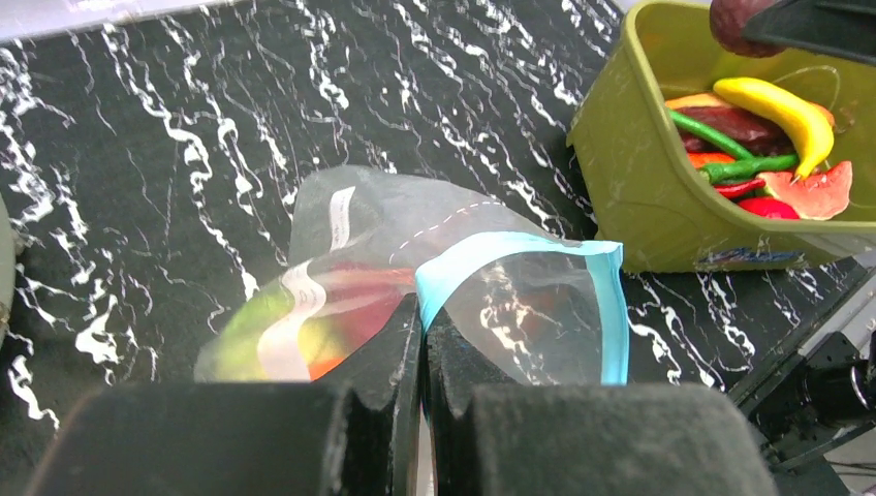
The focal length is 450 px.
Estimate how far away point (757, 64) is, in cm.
56.9
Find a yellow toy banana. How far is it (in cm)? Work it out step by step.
Location: (752, 93)
Edges: (745, 77), (822, 161)
Size in pixels = √((822 − 745)² + (161 − 77)²) = 114 px
Physical size ≈ 13.7 cm
Distance = focal length × physical size ÷ size in pixels = 450 × 13.7 ÷ 114 = 54.1 cm
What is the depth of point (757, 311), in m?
0.540
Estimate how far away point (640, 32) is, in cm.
49.7
